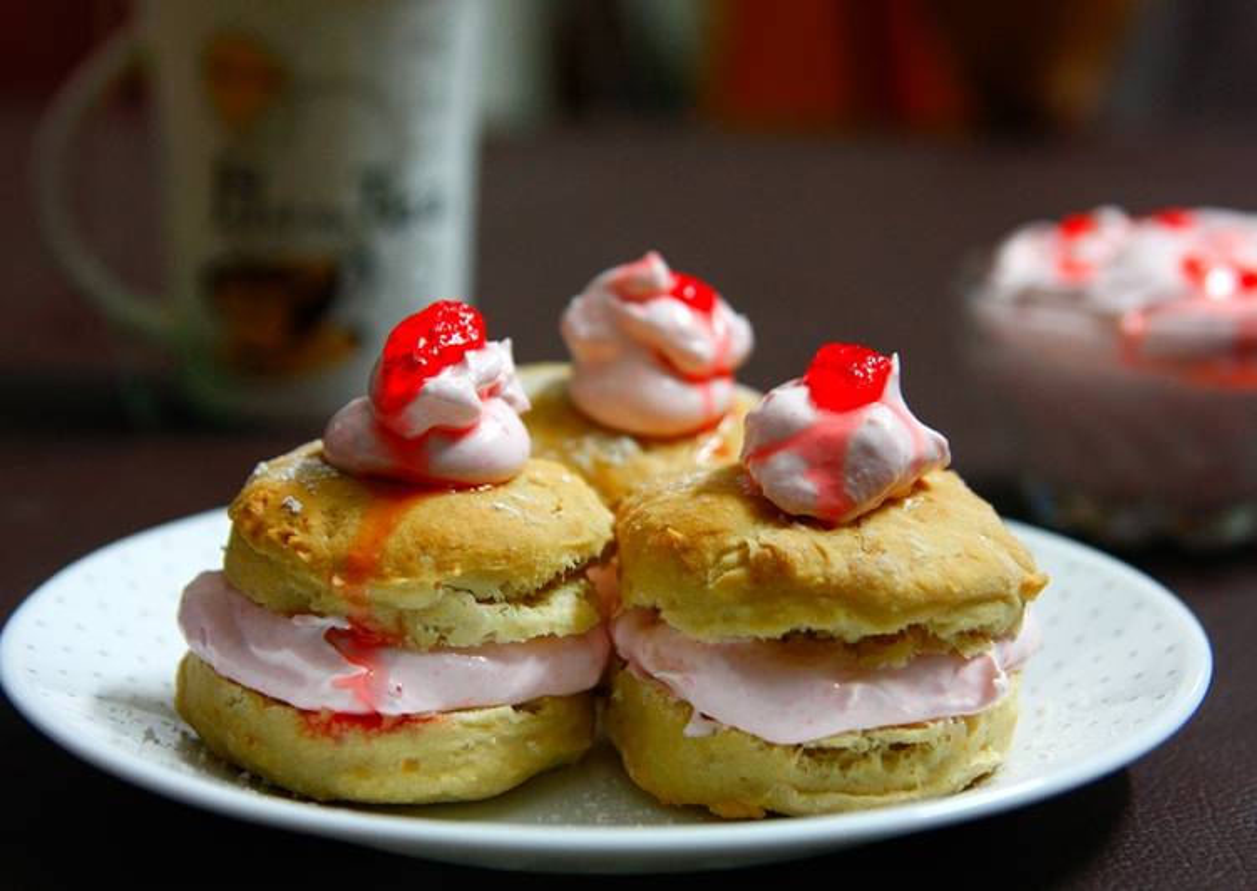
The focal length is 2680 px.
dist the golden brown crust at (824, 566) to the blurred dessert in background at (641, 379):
8.2 cm
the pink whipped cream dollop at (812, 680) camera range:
39.7 cm
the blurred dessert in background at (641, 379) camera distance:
46.7 cm
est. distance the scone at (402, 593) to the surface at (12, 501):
22.0 cm
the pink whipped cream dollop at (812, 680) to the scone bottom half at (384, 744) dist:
6.4 cm
